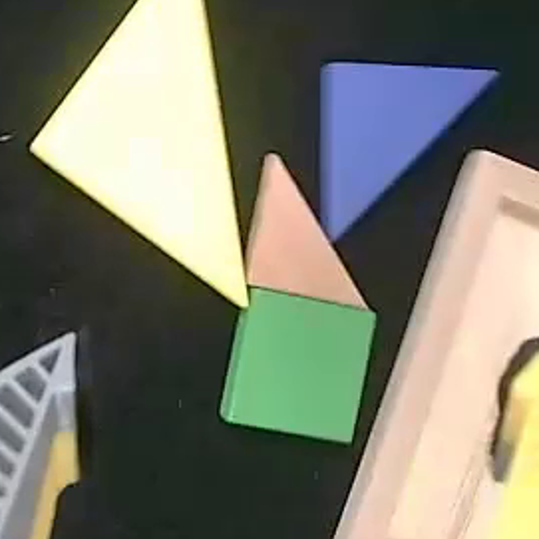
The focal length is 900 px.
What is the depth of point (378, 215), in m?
0.243
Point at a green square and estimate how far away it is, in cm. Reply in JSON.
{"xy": [299, 362], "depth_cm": 23.3}
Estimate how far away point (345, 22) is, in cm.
24.1
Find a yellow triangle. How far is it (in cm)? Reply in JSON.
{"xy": [152, 122], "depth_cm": 23.4}
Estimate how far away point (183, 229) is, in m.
0.235
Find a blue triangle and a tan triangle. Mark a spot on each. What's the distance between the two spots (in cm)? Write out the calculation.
Blue triangle: pixel (380, 122), depth ≈ 23.7 cm
Tan triangle: pixel (291, 243), depth ≈ 23.7 cm
Gap in the image plane ≈ 3.9 cm
Depth gap = 23.7 − 23.7 = 0.0 cm
Total distance = √(gap in the image plane² + depth gap²) = √(3.9² + 0.0²) = 3.9 cm
